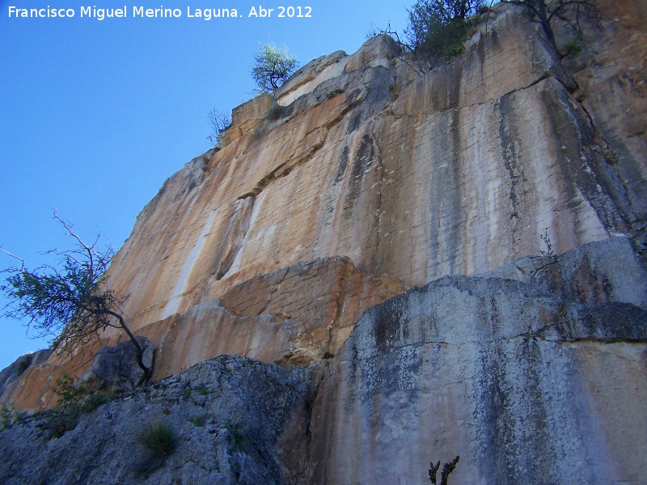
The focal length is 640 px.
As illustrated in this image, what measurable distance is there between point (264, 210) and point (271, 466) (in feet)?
22.0

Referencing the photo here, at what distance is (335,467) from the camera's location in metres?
5.57

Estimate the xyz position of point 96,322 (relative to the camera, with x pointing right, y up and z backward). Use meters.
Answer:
(-3.58, -1.26, -10.03)

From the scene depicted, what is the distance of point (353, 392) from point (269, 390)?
800 mm

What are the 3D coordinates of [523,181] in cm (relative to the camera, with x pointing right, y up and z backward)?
(242, 74, -768)

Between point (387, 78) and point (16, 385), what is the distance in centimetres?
989

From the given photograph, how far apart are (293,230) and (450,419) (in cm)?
560

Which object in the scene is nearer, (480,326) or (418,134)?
(480,326)

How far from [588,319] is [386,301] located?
75.1 inches

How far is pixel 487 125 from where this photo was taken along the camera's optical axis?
877cm

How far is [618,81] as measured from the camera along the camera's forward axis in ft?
28.2

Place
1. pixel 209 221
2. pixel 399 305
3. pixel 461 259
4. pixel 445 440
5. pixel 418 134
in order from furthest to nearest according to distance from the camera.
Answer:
pixel 209 221 > pixel 418 134 > pixel 461 259 > pixel 399 305 > pixel 445 440

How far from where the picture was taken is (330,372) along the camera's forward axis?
247 inches

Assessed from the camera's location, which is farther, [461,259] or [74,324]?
[74,324]

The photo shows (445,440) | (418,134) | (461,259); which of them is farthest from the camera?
(418,134)

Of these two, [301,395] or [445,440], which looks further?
[301,395]

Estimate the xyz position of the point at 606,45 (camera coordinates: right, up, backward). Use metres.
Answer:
(4.20, 2.93, -9.45)

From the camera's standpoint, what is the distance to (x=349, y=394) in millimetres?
5914

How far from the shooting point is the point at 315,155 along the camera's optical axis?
38.2 ft

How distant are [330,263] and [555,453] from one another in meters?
4.22

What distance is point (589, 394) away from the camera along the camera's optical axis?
15.1 feet

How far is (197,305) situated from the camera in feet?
31.3

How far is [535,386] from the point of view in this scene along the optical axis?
4836mm
